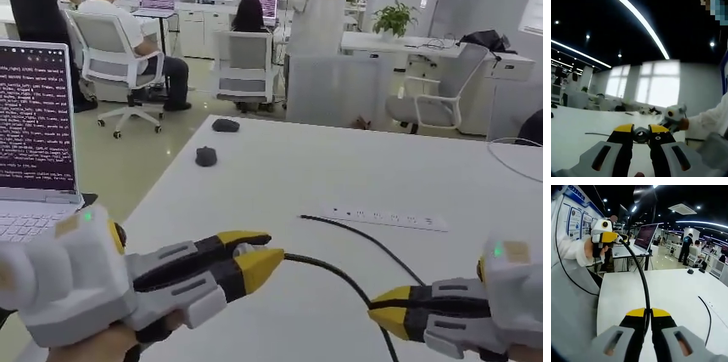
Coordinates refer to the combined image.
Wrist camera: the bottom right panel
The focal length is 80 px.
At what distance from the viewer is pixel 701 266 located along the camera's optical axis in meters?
2.189

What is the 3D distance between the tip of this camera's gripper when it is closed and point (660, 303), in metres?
0.249

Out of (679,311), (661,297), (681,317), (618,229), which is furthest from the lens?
(618,229)

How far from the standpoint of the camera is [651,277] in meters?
0.556

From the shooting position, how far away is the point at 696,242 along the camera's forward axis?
2.000 metres

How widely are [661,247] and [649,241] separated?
491.2cm

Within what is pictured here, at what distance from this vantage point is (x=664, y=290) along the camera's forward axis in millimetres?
435

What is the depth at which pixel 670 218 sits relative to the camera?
385.0 cm

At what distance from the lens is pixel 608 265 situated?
2.273 meters

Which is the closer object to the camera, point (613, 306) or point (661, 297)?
point (613, 306)

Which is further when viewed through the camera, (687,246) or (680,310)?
(687,246)

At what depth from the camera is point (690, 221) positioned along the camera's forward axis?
10.311 ft

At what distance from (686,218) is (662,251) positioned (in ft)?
9.053

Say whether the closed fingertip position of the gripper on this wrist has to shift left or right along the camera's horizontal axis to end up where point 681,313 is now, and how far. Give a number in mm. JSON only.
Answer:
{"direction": "right", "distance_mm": 163}

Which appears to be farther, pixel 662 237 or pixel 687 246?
pixel 662 237

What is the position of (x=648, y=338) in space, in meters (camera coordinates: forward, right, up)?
(0.197, 0.023, -0.222)

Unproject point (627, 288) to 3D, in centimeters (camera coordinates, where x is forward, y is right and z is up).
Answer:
(43.4, -6.7, -8.6)

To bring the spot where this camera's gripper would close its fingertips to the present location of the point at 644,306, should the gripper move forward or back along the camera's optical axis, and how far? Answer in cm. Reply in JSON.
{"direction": "forward", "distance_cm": 20.5}

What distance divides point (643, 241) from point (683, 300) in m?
0.544

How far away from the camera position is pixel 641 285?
470 millimetres

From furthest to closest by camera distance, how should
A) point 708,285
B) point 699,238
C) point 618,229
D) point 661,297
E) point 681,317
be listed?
point 699,238
point 618,229
point 708,285
point 661,297
point 681,317

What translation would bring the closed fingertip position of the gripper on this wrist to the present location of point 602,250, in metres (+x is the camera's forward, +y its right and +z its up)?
(0.119, -0.152, 0.141)

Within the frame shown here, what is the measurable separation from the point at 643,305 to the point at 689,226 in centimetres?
675.7

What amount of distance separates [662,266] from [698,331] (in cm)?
272.6

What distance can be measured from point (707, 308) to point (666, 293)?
0.275 metres

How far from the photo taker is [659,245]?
5.176 meters

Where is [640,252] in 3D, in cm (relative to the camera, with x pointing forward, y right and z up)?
(57.0, 0.8, 15.6)
